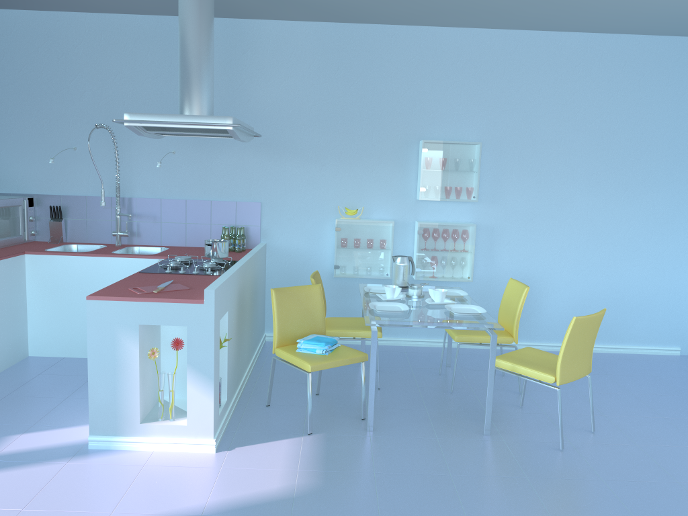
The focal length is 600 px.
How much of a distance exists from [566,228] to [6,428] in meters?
4.04

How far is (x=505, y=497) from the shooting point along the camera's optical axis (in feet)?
8.45

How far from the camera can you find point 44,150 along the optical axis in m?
4.63

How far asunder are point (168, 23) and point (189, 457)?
3.25 m

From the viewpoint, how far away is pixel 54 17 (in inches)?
177

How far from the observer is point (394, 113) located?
181 inches

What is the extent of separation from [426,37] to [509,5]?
0.78 m

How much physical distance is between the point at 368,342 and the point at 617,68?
9.43ft

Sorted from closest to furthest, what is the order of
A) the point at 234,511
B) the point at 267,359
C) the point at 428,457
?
the point at 234,511
the point at 428,457
the point at 267,359

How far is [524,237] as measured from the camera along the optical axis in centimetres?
475

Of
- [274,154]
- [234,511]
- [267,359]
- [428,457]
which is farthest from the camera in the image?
[274,154]

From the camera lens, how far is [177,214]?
15.4 feet

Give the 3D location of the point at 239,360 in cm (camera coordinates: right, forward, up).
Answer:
(-63, 360, -62)

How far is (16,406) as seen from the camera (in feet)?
11.0

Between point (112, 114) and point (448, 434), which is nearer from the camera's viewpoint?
point (448, 434)

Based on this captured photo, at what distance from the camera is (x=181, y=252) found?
173 inches

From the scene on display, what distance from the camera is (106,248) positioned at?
442 cm

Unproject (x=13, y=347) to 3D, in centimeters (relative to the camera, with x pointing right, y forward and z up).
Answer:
(-224, 403, -60)

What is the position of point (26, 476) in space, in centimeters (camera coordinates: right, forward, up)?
(-139, 261, -95)

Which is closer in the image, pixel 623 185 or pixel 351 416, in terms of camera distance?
pixel 351 416

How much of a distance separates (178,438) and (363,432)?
3.12 feet

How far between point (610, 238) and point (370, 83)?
7.43 feet

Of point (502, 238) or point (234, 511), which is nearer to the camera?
point (234, 511)
